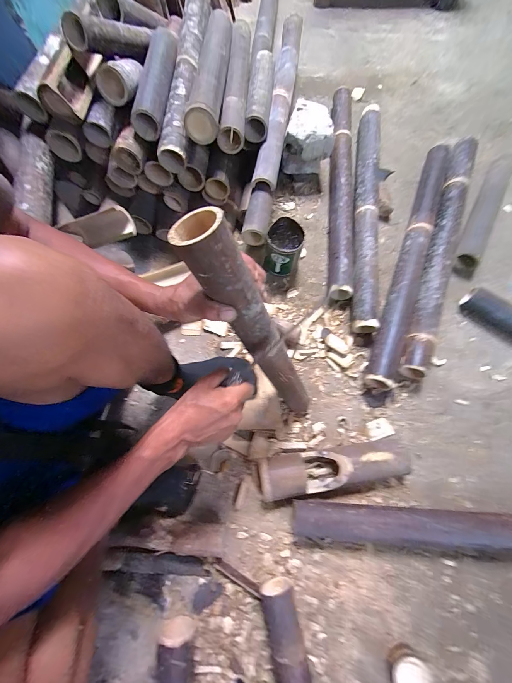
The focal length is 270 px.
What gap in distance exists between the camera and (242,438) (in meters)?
0.613

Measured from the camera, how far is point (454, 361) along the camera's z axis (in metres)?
0.667

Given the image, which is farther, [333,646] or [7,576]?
[333,646]

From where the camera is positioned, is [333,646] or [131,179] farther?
[131,179]

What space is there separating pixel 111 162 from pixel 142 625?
0.943 m

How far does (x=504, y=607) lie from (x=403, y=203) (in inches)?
38.86

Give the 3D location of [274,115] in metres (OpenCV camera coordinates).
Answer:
(0.051, -0.633, 0.745)

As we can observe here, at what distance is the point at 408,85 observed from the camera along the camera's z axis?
1.036 metres

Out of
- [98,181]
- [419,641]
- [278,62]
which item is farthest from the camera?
[278,62]

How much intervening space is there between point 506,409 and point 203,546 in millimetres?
727

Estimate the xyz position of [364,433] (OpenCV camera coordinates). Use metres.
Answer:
(0.248, 0.211, 0.611)

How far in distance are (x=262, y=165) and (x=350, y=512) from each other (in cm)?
83.0

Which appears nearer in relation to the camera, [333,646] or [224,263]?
[224,263]

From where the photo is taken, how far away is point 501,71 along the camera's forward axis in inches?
40.85

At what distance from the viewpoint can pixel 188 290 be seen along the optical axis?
350 mm

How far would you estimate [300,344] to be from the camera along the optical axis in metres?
0.687

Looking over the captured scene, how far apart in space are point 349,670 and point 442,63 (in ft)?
6.250

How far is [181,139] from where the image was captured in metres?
0.583

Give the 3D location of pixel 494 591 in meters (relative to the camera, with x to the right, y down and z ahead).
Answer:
(0.464, 0.485, 0.518)

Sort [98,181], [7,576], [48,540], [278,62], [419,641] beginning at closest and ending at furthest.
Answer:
[7,576], [48,540], [419,641], [98,181], [278,62]

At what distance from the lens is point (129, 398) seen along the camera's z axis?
2.107ft

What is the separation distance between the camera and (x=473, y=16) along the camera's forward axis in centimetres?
110.3

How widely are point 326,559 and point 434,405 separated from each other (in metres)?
0.414
